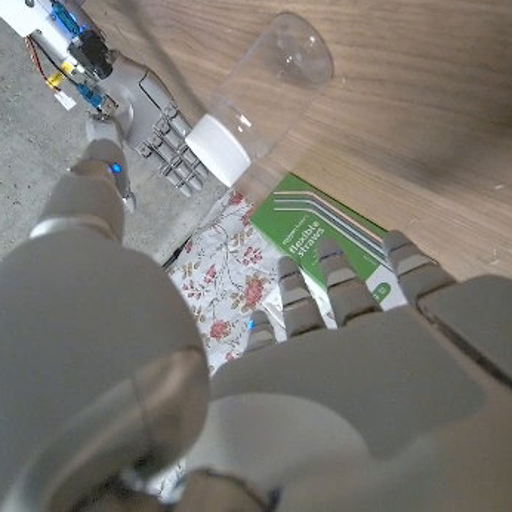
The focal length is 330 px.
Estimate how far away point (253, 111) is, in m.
0.17
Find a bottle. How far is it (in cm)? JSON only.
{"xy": [268, 89], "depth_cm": 17.6}
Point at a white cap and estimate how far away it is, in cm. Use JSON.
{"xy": [213, 142], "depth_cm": 17.9}
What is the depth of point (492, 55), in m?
0.11
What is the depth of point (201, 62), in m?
0.35
